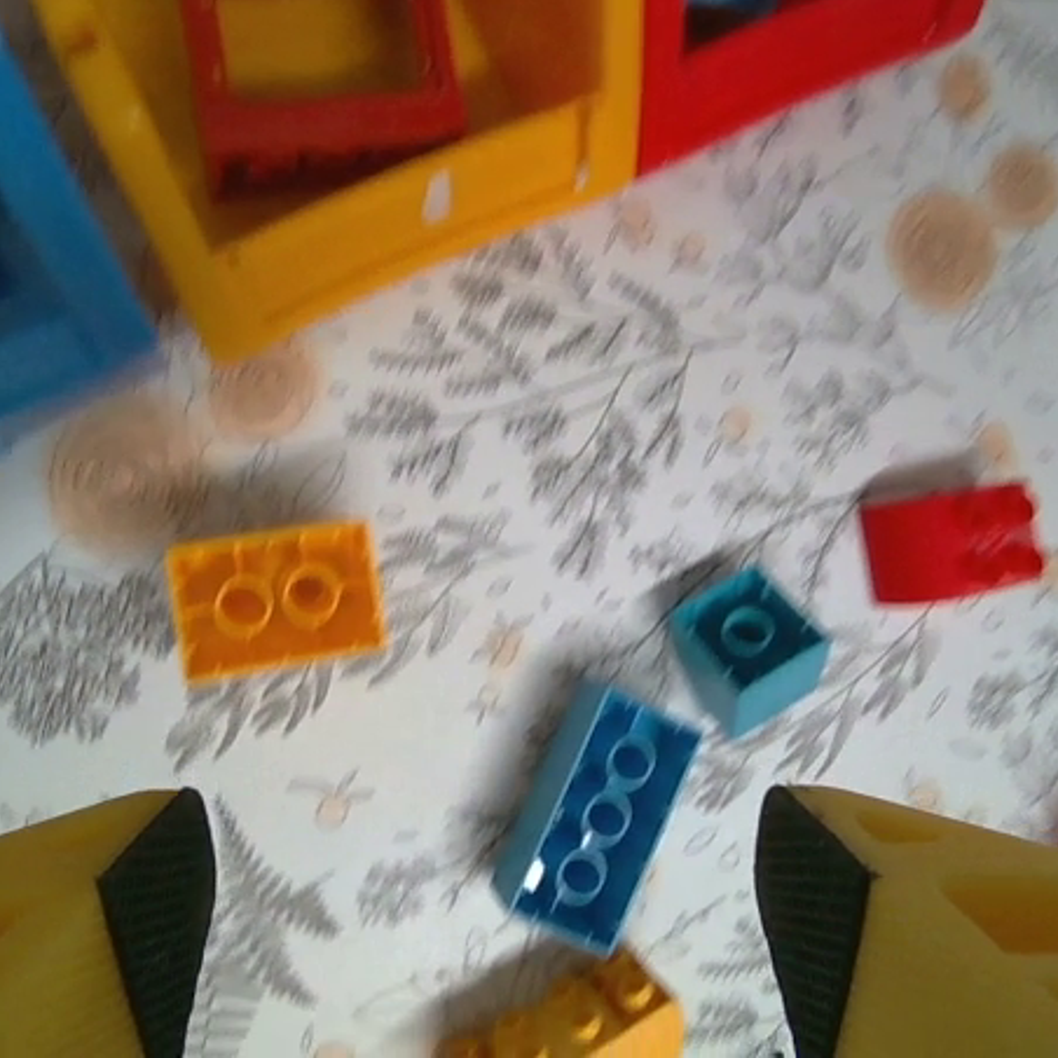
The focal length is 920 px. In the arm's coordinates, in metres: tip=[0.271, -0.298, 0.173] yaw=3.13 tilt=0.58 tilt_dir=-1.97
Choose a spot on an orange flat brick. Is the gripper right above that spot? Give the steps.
Orange flat brick: at (272, 598)
Where the gripper would land: (339, 669)
Gap right in the picture ~ -0.018 m
Gap up in the picture ~ 0.020 m
Picture right, in the arm's axes = (cos(yaw), sin(yaw)) = (cos(3.13), sin(3.13)) = (-1.000, 0.012)
Picture up, in the arm's axes = (-sin(yaw), cos(yaw)) = (-0.012, -1.000)
Move = gap right * picture right + gap up * picture up = -0.018 * (-1.000, 0.012) + 0.020 * (-0.012, -1.000) = (0.018, -0.020) m
Goal = tip + move = (0.271, -0.298) + (0.018, -0.020) = (0.289, -0.318) m
Distance to move = sqrt(0.018**2 + (-0.020)**2) = 0.027 m
Lined up (within 0.02 m)? 0.027 >= 0.02, so no
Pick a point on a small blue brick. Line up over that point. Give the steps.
Small blue brick: at (752, 644)
Where the gripper would land: (339, 669)
Gap right in the picture ~ 0.113 m
Gap up in the picture ~ 0.004 m
Picture right, in the arm's axes = (cos(yaw), sin(yaw)) = (cos(3.13), sin(3.13)) = (-1.000, 0.012)
Picture up, in the arm's axes = (-sin(yaw), cos(yaw)) = (-0.012, -1.000)
Move = gap right * picture right + gap up * picture up = 0.113 * (-1.000, 0.012) + 0.004 * (-0.012, -1.000) = (-0.113, -0.003) m
Goal = tip + move = (0.271, -0.298) + (-0.113, -0.003) = (0.158, -0.301) m
Distance to move = sqrt((-0.113)**2 + (-0.003)**2) = 0.113 m
Lined up before moving (within 0.02 m)? 0.113 >= 0.02, so no
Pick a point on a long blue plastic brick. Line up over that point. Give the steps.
Long blue plastic brick: at (600, 813)
Where the gripper would land: (339, 669)
Gap right in the picture ~ 0.067 m
Gap up in the picture ~ -0.039 m
Picture right, in the arm's axes = (cos(yaw), sin(yaw)) = (cos(3.13), sin(3.13)) = (-1.000, 0.012)
Picture up, in the arm's axes = (-sin(yaw), cos(yaw)) = (-0.012, -1.000)
Move = gap right * picture right + gap up * picture up = 0.067 * (-1.000, 0.012) + (-0.039) * (-0.012, -1.000) = (-0.067, 0.040) m
Goal = tip + move = (0.271, -0.298) + (-0.067, 0.040) = (0.204, -0.258) m
Distance to move = sqrt((-0.067)**2 + 0.040**2) = 0.078 m
Lined up before moving (within 0.02 m)? 0.078 >= 0.02, so no
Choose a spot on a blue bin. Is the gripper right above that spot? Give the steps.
Blue bin: at (38, 193)
Where the gripper would land: (339, 669)
Gap right in the picture ~ -0.058 m
Gap up in the picture ~ 0.089 m
Picture right, in the arm's axes = (cos(yaw), sin(yaw)) = (cos(3.13), sin(3.13)) = (-1.000, 0.012)
Picture up, in the arm's axes = (-sin(yaw), cos(yaw)) = (-0.012, -1.000)
Move = gap right * picture right + gap up * picture up = -0.058 * (-1.000, 0.012) + 0.089 * (-0.012, -1.000) = (0.057, -0.090) m
Goal = tip + move = (0.271, -0.298) + (0.057, -0.090) = (0.328, -0.388) m
Distance to move = sqrt(0.057**2 + (-0.090)**2) = 0.107 m
Lined up (within 0.02 m)? 0.107 >= 0.02, so no
